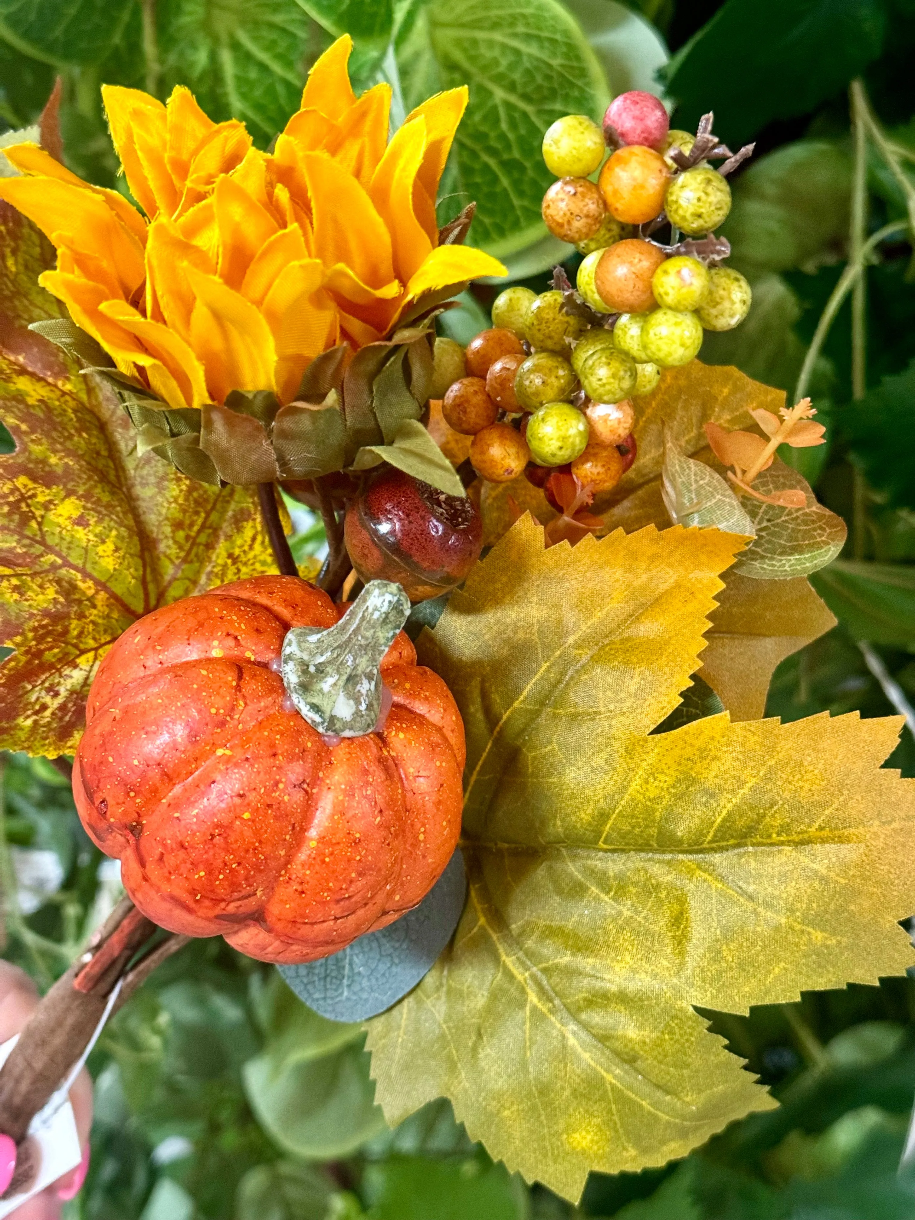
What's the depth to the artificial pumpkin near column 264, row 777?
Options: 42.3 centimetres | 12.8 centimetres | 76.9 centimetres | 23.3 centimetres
23.3 centimetres
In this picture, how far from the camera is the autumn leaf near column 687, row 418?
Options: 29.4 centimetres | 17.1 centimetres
29.4 centimetres
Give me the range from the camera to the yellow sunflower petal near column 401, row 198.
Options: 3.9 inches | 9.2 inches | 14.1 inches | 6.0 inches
9.2 inches
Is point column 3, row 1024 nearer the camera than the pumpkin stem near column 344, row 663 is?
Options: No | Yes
No
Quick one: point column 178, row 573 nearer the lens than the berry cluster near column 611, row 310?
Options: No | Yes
No
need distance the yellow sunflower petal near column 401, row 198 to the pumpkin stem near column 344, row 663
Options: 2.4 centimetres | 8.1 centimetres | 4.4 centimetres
8.1 centimetres
